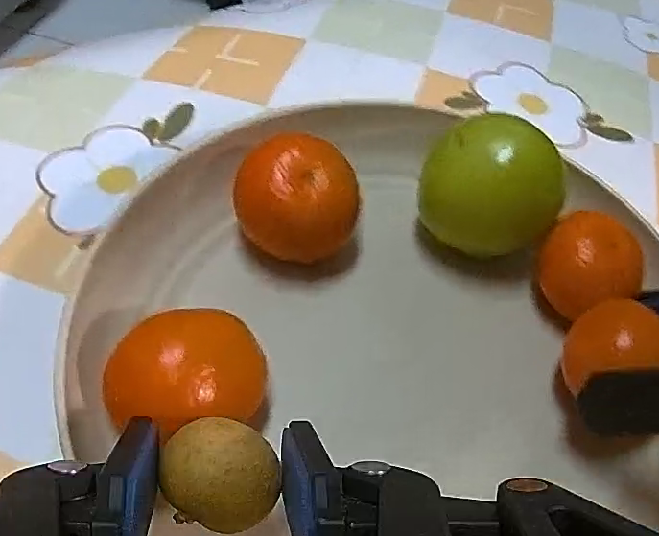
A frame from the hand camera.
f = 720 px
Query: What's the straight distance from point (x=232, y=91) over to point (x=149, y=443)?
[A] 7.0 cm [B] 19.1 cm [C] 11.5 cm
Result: [B] 19.1 cm
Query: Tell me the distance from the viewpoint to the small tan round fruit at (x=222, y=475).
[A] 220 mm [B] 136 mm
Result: [B] 136 mm
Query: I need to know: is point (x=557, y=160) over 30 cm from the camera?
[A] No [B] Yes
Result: [A] No
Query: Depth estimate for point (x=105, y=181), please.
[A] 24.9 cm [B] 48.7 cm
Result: [A] 24.9 cm
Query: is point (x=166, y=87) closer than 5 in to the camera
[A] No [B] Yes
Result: [A] No
